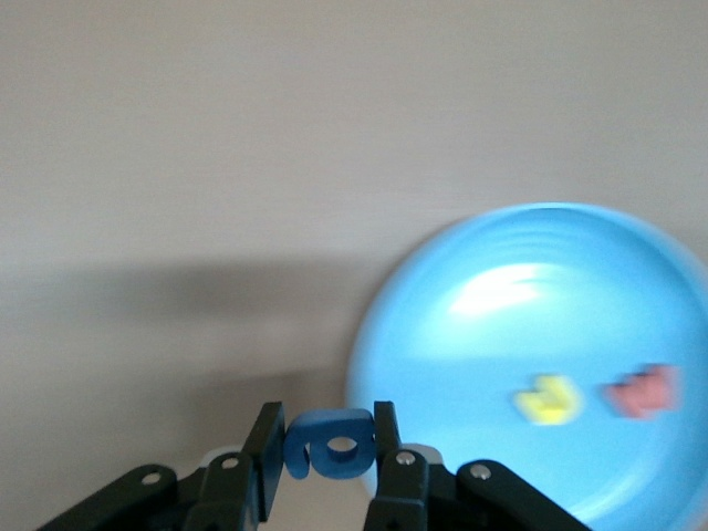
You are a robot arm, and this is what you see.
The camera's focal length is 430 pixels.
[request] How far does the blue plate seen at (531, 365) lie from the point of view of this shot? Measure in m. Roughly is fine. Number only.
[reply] 0.23
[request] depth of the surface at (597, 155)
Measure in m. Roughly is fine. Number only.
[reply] 0.24
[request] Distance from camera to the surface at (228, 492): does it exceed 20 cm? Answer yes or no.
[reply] no
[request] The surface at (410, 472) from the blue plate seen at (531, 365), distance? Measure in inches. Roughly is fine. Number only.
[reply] 6
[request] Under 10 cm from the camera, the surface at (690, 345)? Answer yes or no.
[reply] no
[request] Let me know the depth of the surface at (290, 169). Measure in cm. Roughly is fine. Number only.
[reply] 23
